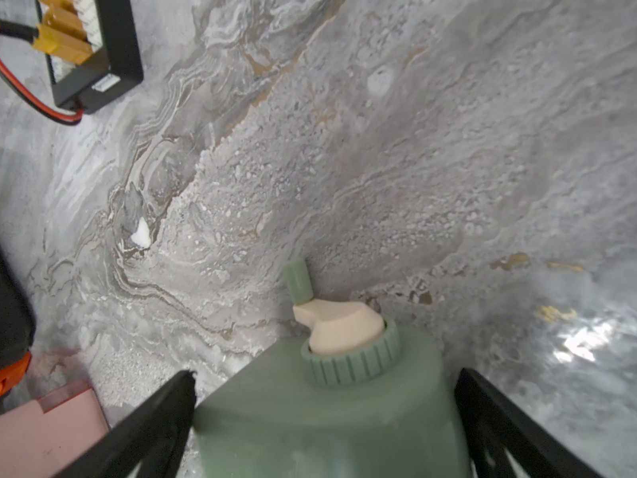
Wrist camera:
Operator: Report the depth value at the spot at (566, 183).
Robot: 8.3 cm.
Operator: Tell me the distance between the camera and the spot at (522, 241).
Robot: 9.1 cm.
Operator: What's the depth to the spot at (582, 33)?
Robot: 7.7 cm.
Operator: How much farther than the spot at (147, 440) is the spot at (72, 341) from the camera?
Robot: 18.3 cm.
Operator: Relative to the camera, is the spot at (324, 287) nearer than the spot at (86, 147)? True or false?
Robot: True.
Operator: What is the Euclidean distance between the spot at (566, 183) and the spot at (324, 287)?
Robot: 9.8 cm.
